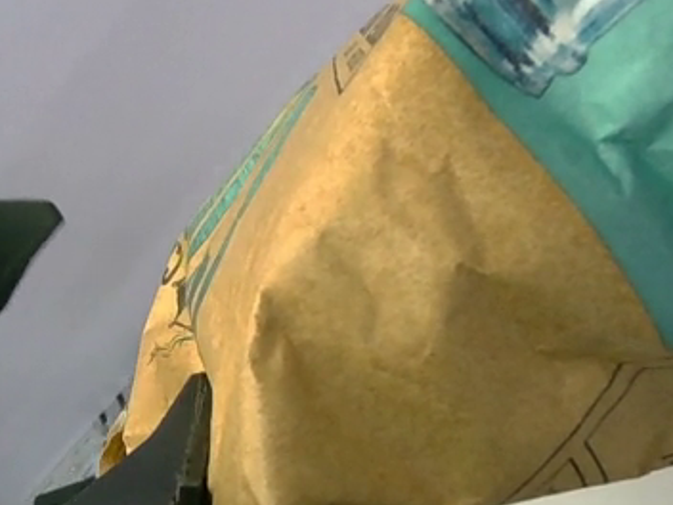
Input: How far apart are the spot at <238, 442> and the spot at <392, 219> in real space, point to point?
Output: 3.2 centimetres
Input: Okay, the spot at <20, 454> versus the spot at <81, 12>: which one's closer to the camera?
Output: the spot at <81, 12>
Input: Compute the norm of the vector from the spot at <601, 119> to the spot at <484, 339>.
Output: 2.9 centimetres
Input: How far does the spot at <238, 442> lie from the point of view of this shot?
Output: 8.5 centimetres
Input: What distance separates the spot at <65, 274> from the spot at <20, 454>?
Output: 22.0 centimetres
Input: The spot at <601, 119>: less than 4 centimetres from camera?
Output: no
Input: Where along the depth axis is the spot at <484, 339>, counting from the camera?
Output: 9.0 centimetres
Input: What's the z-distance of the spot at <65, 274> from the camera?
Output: 72.7 centimetres
